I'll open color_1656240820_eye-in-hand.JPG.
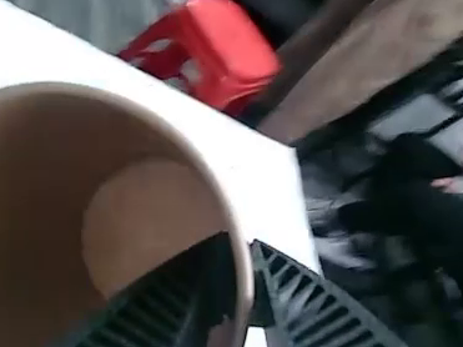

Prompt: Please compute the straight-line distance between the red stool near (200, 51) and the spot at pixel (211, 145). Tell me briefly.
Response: Around 2.8 feet.

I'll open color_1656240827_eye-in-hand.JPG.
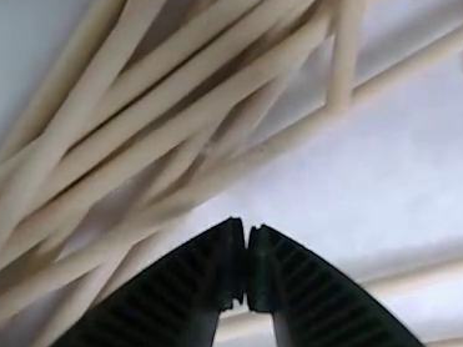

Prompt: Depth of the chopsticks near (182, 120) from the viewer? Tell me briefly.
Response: I'd say 0.4 feet.

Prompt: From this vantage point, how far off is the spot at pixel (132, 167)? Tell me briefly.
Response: Its depth is about 0.4 feet.

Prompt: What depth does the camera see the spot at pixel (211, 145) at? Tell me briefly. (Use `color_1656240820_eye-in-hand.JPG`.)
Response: 1.9 feet or so.

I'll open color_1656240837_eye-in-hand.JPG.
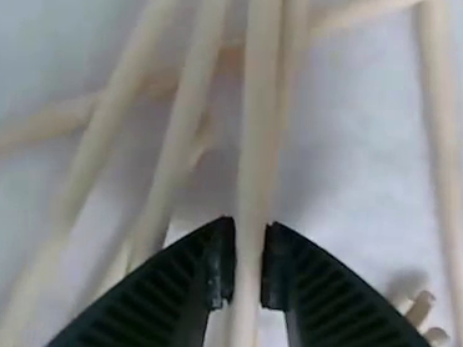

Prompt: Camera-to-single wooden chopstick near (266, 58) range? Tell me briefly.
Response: Its depth is about 0.4 feet.

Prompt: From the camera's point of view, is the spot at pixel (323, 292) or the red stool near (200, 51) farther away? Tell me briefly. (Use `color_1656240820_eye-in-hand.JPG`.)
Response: It's the red stool near (200, 51).

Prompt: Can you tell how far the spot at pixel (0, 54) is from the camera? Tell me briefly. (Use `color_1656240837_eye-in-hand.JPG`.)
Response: Maybe 0.4 feet.

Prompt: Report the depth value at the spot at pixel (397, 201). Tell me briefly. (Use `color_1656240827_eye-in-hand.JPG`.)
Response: Estimated at 0.5 feet.

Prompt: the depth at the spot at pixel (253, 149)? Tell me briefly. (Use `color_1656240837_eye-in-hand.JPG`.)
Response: Depth: 0.4 feet.

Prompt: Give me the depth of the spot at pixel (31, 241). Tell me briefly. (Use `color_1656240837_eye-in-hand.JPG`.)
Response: It's roughly 0.4 feet from the lens.

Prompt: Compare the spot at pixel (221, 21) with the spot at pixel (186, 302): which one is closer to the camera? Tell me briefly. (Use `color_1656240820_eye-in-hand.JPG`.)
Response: Pretty sure it's the spot at pixel (186, 302).

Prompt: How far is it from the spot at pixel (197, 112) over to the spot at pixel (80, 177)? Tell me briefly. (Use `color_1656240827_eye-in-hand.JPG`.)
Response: Looks like 0.1 feet.

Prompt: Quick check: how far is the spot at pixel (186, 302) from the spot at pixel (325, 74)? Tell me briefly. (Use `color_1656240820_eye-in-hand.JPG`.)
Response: About 5.0 feet, straight-line.

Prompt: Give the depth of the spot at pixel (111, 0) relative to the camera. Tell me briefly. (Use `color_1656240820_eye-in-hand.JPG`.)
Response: About 5.9 feet.

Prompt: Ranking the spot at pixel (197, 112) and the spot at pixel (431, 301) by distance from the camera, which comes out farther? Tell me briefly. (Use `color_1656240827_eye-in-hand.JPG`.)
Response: Looks like the spot at pixel (431, 301).

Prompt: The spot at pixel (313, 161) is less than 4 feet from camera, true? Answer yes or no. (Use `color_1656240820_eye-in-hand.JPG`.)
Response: no

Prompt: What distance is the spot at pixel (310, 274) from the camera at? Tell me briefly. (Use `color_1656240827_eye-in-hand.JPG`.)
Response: 0.4 feet, roughly.

